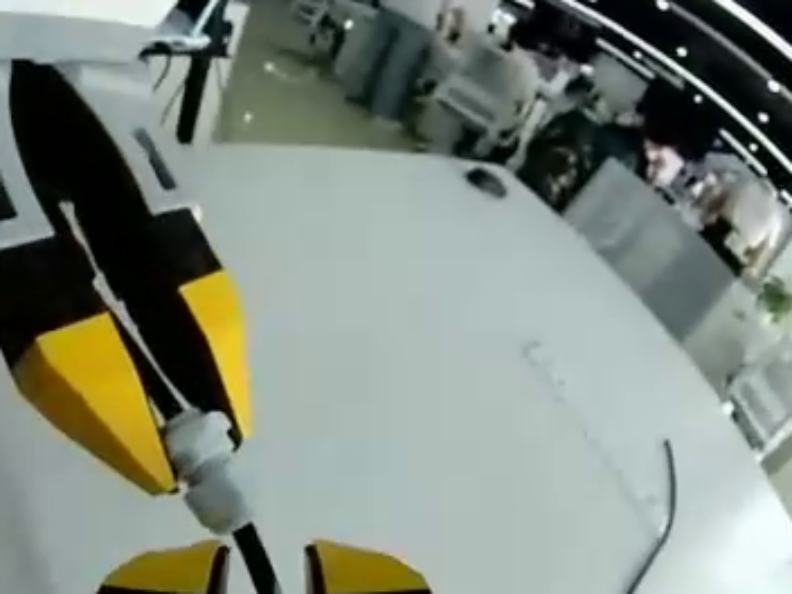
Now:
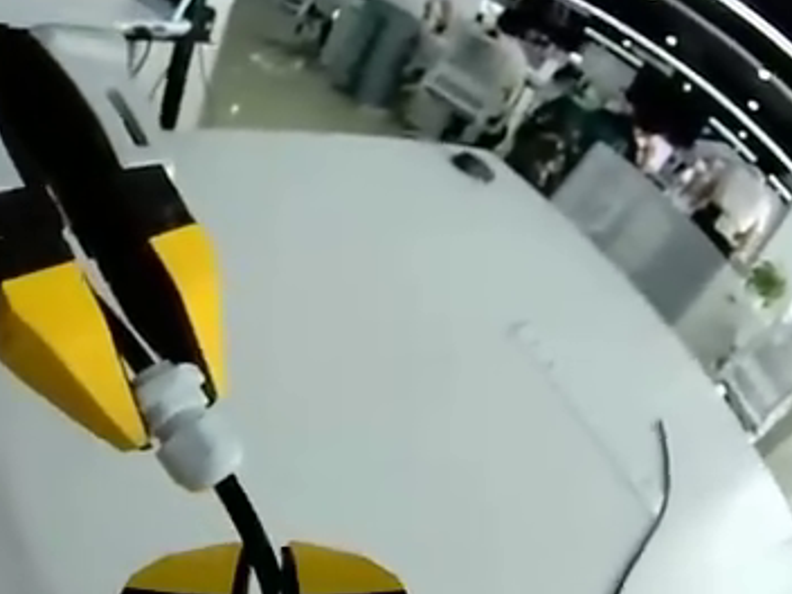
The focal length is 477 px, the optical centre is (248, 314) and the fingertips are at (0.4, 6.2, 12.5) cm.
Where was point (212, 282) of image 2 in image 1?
[238, 329]
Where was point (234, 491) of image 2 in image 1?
[248, 535]
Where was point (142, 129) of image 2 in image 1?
[170, 171]
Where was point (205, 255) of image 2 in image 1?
[232, 302]
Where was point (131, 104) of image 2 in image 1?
[158, 144]
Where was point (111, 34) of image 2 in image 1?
[136, 68]
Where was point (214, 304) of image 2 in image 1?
[240, 350]
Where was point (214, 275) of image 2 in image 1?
[241, 322]
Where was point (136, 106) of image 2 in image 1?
[162, 145]
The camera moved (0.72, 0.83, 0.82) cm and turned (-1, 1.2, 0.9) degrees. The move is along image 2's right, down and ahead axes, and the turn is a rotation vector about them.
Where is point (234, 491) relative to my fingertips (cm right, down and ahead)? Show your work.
Same point in image 1: (248, 535)
Lens distortion: too large to triangulate
Depth ~ 11.4 cm
Right of the camera ~ -0.4 cm
Down from the camera ~ 4.5 cm
From the fingertips = (right, down, depth) - fingertips = (-0.4, 4.5, 11.4) - (0.4, 6.2, 12.5) = (-0.8, -1.7, -1.1) cm
Would the fingertips close on that exact spot? maybe
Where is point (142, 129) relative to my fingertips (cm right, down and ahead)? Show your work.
Same point in image 1: (170, 171)
Lens distortion: too large to triangulate
Depth ~ 13.7 cm
Right of the camera ~ -3.3 cm
Down from the camera ~ -5.7 cm
From the fingertips = (right, down, depth) - fingertips = (-3.3, -5.7, 13.7) - (0.4, 6.2, 12.5) = (-3.7, -11.9, 1.2) cm
Would the fingertips close on that exact spot? no
